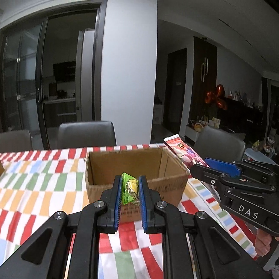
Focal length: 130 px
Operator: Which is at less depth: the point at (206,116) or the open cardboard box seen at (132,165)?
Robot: open cardboard box seen at (132,165)
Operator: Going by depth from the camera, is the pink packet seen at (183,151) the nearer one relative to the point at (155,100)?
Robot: yep
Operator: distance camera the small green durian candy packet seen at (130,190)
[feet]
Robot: 0.4
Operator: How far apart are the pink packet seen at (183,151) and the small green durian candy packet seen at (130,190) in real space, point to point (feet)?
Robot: 0.3
